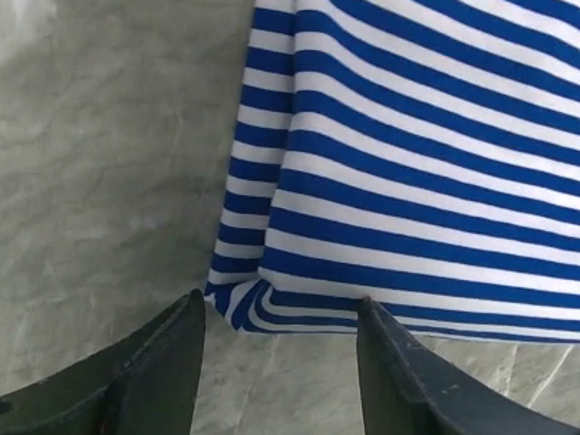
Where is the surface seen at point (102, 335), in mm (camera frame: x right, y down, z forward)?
(-54, 34, 160)

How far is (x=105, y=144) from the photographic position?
5.65 inches

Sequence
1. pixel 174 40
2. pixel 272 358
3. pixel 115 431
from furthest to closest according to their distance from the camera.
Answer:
pixel 272 358 → pixel 174 40 → pixel 115 431

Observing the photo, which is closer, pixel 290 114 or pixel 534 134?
pixel 290 114

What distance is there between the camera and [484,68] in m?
0.169

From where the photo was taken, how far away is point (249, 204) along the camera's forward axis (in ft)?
0.519

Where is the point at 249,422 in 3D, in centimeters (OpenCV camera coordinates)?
(-1.4, 7.2, 19.4)

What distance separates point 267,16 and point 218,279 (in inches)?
2.87

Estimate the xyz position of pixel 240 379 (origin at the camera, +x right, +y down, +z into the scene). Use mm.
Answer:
(-17, 54, 186)

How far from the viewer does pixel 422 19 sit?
0.515 ft

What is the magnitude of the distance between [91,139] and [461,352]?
16.5cm

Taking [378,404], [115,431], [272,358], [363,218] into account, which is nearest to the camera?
[115,431]

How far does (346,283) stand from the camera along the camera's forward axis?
0.170m

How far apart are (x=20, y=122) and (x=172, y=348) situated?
6.6 centimetres

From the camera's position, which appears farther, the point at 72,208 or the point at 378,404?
the point at 72,208

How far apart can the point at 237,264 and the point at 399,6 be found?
84 millimetres

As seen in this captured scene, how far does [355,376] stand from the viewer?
0.681 ft

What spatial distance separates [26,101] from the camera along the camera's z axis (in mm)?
133

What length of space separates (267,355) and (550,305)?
0.104 metres

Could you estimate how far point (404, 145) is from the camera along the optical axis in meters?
0.165

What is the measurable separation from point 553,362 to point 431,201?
0.137 meters

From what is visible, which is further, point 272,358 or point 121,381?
point 272,358

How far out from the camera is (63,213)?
0.475ft
